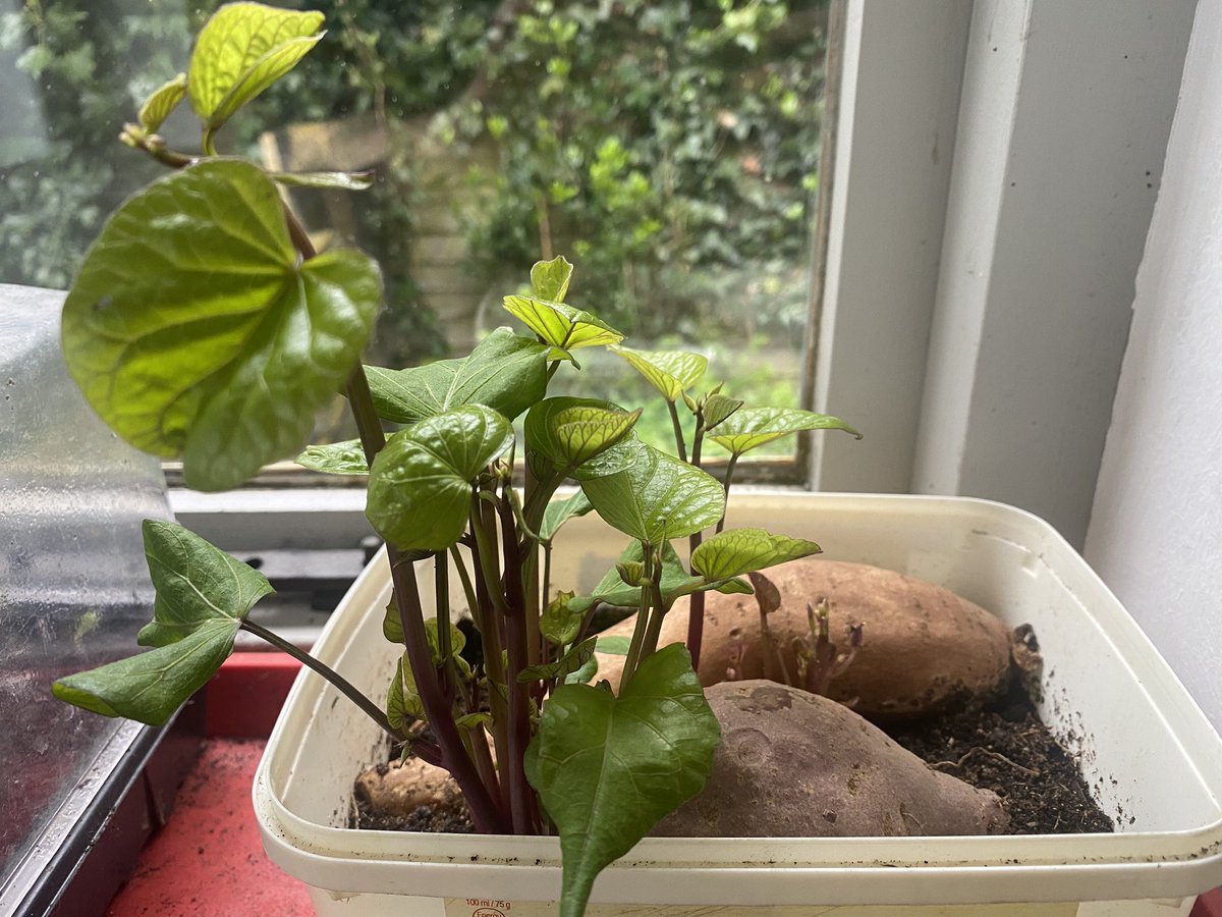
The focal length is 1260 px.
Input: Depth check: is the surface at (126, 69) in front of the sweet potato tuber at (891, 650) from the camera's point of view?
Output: no
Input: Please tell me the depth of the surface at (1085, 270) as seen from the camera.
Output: 43.2 cm
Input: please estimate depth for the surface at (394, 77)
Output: 48.5 cm
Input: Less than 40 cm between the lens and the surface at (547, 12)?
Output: no
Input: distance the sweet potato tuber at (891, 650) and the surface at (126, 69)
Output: 35.7 cm
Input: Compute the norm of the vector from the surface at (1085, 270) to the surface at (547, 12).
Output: 21.9 cm
